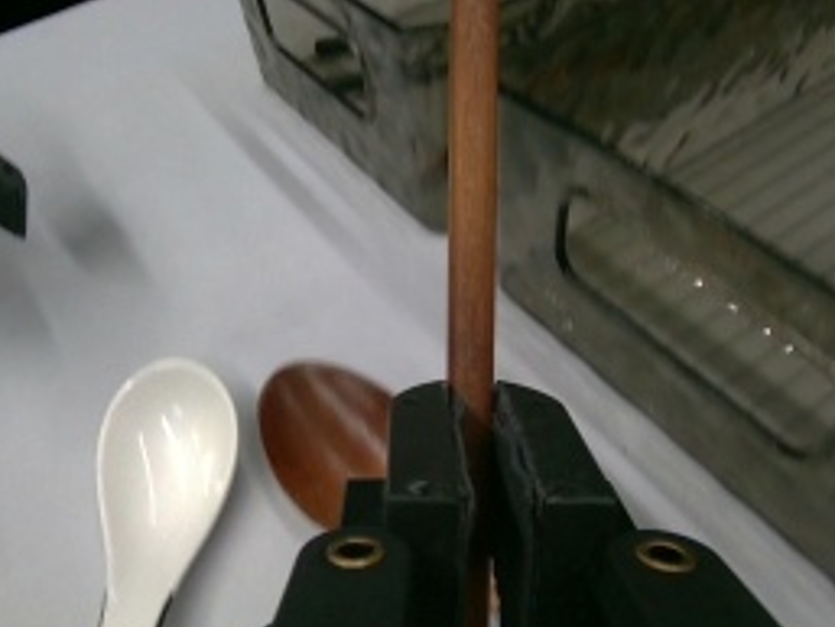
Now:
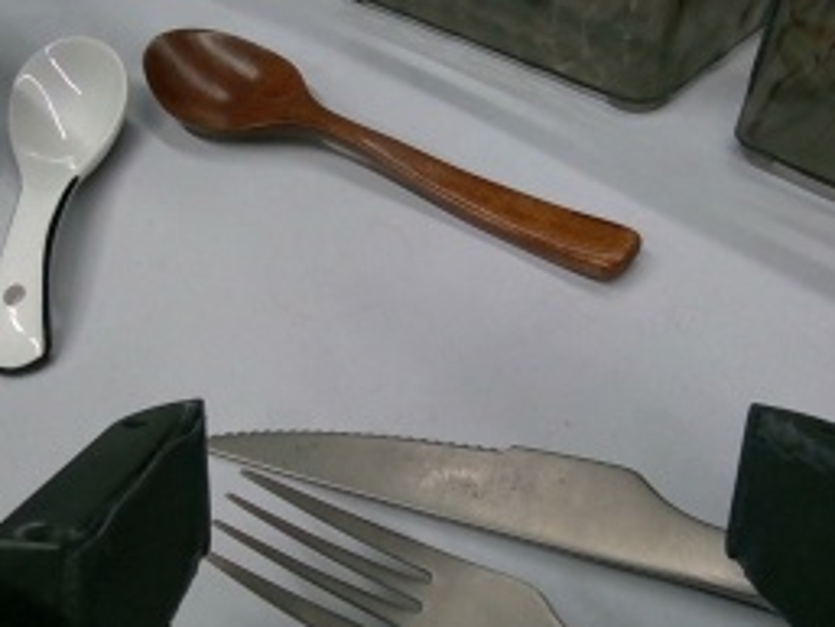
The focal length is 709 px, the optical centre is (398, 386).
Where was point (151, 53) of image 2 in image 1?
[269, 399]
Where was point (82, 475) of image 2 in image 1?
on the gripper
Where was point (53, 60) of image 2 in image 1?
[148, 391]
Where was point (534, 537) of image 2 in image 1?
out of view
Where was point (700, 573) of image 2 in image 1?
out of view
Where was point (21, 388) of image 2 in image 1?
out of view
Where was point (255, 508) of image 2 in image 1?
out of view
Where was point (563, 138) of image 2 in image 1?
out of view
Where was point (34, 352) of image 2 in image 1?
out of view
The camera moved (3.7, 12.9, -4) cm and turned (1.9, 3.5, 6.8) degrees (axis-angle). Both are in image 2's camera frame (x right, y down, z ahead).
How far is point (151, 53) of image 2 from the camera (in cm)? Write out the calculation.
Match in image 1: (269, 399)
Lens distortion: small
Without the rotation = (269, 399) rotated by (-1.9, -3.5, -6.8) degrees = (227, 441)
Shift in y = 441 − 53 = 388 px
Pixels from centre = 441 − 386 = 55 px
Depth = (focal length × move down − pixels from centre × move ahead) / shift = (709 × 12.9 − 55 × (-4)) / 388 = (9146.1 − (-220)) / 388 = 9366.1 / 388 = 24.1 cm
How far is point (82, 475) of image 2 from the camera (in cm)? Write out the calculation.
Match in image 1: it moves with the camera, so can't triangulate
Depth ≈ 7.2 cm
